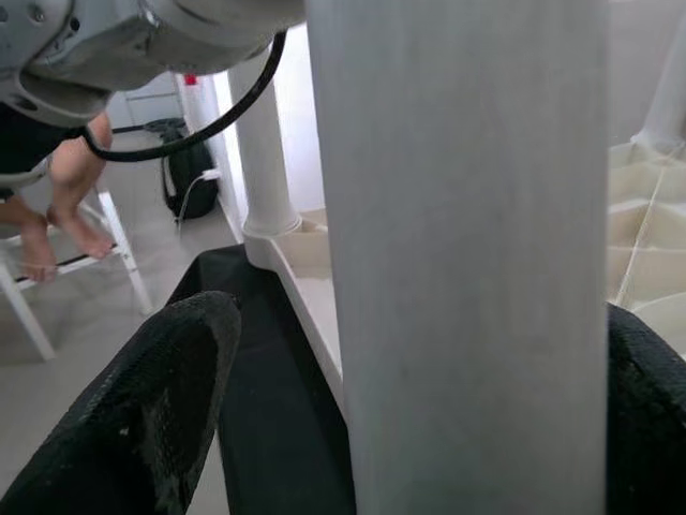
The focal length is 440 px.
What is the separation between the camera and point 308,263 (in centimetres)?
37.4

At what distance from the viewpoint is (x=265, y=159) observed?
373 mm

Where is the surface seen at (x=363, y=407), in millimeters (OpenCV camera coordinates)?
(3, 22, 62)

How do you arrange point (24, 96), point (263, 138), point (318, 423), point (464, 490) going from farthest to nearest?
point (263, 138)
point (318, 423)
point (24, 96)
point (464, 490)

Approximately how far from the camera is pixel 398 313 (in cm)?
5.6

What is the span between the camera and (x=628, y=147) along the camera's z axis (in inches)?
19.82

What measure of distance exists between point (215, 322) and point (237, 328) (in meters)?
0.012

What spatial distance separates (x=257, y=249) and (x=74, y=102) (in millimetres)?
214

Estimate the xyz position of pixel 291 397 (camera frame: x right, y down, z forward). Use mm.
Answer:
(-33, 90, 275)

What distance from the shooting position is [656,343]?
6.7 centimetres

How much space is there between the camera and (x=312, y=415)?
0.862ft

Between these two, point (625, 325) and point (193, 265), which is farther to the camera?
point (193, 265)

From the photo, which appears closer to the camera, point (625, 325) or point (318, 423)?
point (625, 325)

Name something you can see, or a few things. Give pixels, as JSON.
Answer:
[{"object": "leg", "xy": [461, 269]}]

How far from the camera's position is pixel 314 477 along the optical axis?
0.754ft

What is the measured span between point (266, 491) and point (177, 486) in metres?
0.178

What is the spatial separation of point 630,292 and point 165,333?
0.330 m

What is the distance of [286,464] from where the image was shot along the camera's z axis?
238 millimetres
